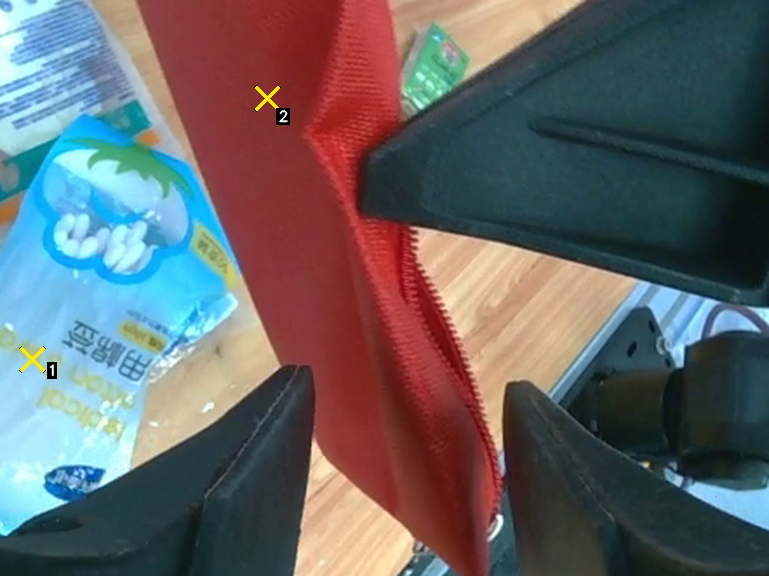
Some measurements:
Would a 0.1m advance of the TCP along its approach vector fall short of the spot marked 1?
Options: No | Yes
No
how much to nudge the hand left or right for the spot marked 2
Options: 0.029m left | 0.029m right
0.029m left
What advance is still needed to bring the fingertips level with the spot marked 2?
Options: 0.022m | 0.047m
0.047m
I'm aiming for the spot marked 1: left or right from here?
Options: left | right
left
